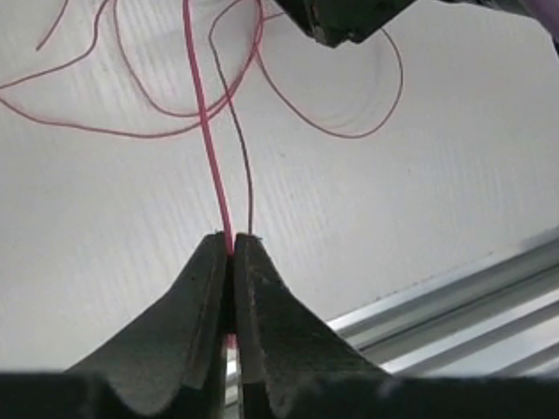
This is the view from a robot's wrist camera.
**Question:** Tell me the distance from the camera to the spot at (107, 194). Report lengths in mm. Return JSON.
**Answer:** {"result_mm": 351}

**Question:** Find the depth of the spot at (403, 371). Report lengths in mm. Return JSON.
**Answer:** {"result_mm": 434}

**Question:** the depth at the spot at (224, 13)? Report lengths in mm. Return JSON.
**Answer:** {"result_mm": 349}

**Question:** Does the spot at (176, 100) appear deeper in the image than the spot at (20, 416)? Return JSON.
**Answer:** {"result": true}

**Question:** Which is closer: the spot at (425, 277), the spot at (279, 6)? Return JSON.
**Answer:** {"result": "spot at (279, 6)"}

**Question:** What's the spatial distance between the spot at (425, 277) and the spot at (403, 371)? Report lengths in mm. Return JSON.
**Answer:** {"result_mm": 59}

